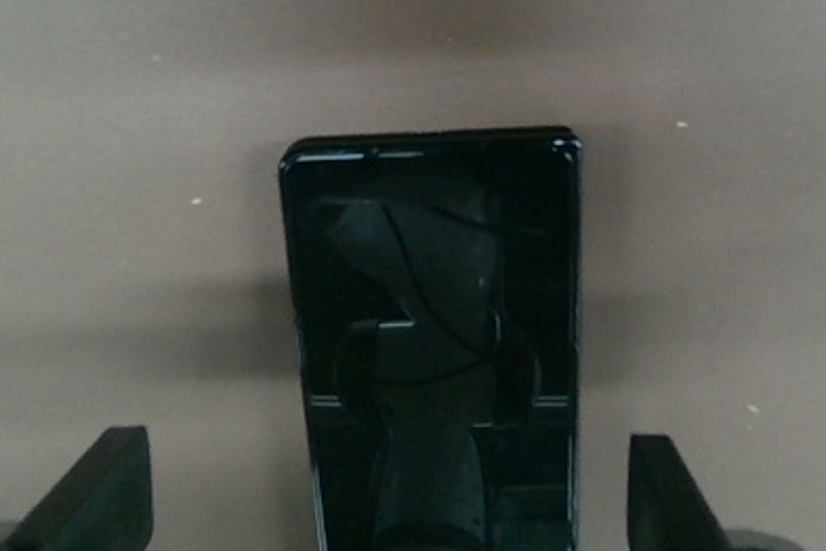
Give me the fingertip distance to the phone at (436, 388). Around 0.042 m
